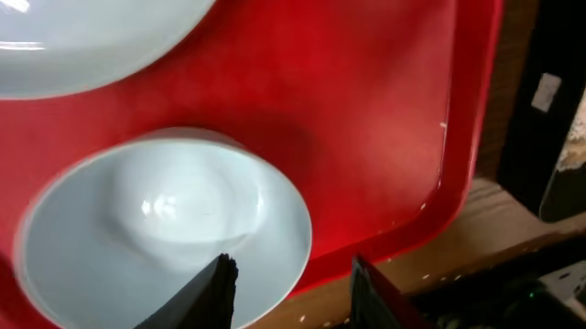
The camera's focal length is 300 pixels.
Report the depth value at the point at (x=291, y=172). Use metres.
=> 0.186 metres.
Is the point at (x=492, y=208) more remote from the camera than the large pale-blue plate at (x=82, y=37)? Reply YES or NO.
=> YES.
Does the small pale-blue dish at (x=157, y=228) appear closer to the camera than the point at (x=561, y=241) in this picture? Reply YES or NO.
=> YES.
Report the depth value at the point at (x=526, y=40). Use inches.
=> It's 7.6 inches away.
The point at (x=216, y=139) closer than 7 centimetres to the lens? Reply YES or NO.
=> NO.
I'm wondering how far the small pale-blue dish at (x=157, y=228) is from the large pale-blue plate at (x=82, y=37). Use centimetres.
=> My estimate is 10.4 centimetres.
